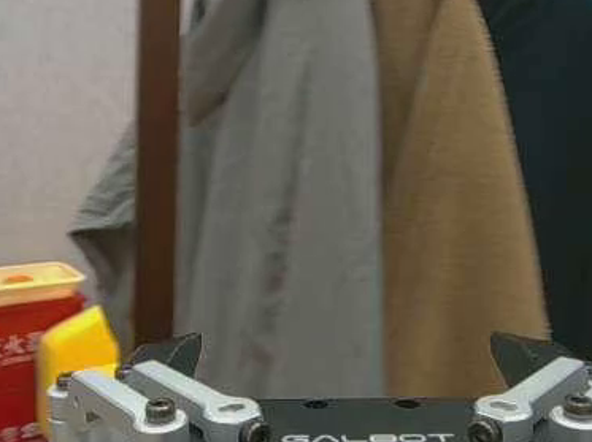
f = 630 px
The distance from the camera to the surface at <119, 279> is 65 centimeters.
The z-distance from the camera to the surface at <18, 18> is 183 centimeters.
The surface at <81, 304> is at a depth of 191 centimeters.
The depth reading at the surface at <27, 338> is 181 centimeters.
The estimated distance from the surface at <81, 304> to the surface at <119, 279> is 135 centimeters.
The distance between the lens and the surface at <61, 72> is 193 centimeters.
